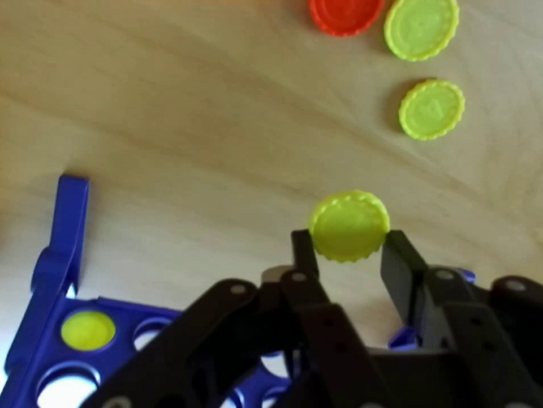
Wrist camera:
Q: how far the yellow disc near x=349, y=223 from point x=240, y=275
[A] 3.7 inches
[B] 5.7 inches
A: B
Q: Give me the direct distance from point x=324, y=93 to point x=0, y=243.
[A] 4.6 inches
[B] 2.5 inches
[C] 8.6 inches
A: C
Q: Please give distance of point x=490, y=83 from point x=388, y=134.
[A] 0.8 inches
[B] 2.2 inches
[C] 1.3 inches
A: B
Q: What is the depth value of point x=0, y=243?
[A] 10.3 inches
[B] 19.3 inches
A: A
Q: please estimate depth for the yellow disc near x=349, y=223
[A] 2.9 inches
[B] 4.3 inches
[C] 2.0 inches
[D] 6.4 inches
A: D
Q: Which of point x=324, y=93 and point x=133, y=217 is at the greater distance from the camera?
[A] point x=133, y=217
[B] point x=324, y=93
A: A
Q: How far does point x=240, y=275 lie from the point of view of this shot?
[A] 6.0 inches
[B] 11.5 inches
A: B
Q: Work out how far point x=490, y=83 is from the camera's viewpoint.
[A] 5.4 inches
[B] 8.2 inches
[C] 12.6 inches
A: B
